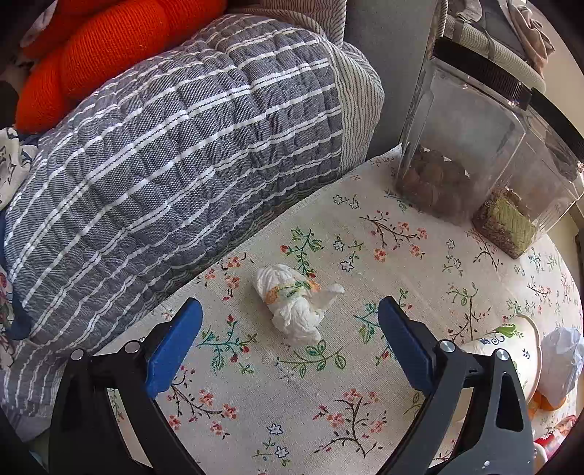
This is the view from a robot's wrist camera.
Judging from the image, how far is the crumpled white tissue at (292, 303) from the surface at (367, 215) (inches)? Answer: 4.0
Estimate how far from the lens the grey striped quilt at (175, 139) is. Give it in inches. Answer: 4.1
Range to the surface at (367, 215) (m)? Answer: 0.183
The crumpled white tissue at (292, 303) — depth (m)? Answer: 0.125
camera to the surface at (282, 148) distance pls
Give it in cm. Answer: 15.1
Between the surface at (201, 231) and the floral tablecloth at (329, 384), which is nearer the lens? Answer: floral tablecloth at (329, 384)
